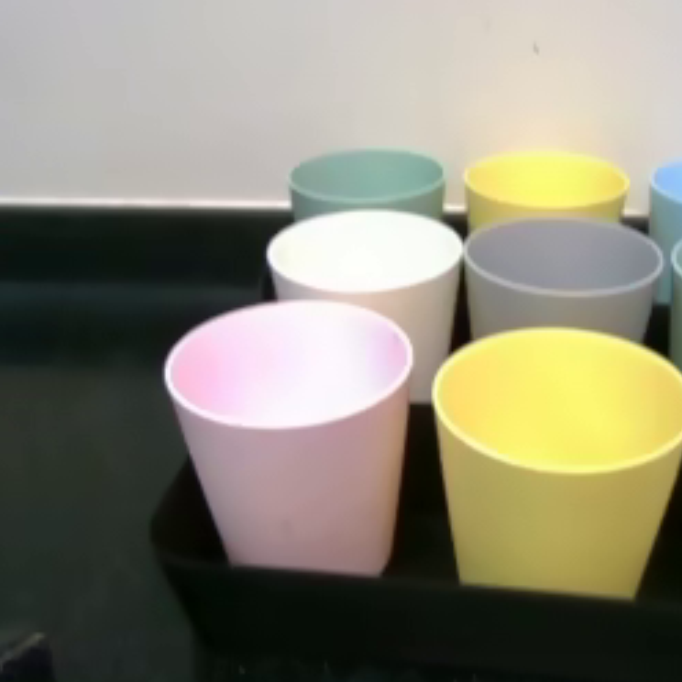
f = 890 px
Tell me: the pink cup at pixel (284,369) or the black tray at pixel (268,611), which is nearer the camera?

the black tray

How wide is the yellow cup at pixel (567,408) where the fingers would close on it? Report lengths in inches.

2.8 inches

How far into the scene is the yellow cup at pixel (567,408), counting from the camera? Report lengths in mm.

324 millimetres

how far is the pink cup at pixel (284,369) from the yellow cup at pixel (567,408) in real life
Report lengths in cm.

10.8 centimetres

